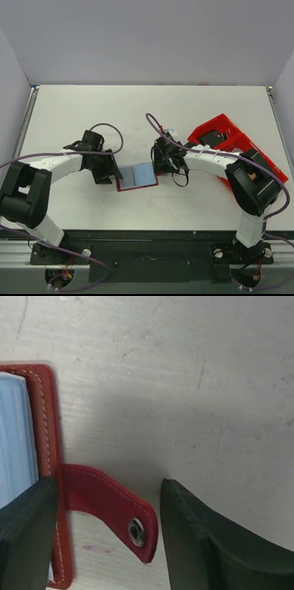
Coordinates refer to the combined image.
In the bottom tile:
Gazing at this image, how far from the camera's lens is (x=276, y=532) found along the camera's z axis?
0.154m

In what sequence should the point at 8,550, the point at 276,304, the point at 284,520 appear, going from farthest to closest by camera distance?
the point at 284,520 → the point at 276,304 → the point at 8,550

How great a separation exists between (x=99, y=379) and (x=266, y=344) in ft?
0.195

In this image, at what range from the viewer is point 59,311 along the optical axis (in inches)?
5.16

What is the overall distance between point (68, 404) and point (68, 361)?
0.017m

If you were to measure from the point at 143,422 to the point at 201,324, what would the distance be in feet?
0.133

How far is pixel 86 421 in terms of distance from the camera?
5.72 inches

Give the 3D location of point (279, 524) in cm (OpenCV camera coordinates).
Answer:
(5.2, 3.2, 15.2)

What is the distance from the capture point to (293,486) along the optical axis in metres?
0.146

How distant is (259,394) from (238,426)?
0.045 feet

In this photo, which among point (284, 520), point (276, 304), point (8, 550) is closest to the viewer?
point (8, 550)

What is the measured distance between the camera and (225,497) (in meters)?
0.151

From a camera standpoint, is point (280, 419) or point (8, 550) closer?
point (8, 550)

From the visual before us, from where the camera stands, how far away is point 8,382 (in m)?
0.136

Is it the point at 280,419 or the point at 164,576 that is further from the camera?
the point at 164,576

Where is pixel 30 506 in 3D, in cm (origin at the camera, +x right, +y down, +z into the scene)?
(-3.3, 1.8, 10.5)

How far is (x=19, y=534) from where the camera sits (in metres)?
0.086

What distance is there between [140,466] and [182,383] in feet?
0.121

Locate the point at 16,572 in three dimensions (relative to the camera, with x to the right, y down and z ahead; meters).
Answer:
(-0.030, 0.029, 0.083)

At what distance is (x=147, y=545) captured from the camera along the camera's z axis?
0.124 metres

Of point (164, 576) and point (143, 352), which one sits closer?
point (143, 352)

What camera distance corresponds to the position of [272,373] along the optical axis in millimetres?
132

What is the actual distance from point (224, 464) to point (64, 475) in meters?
0.064
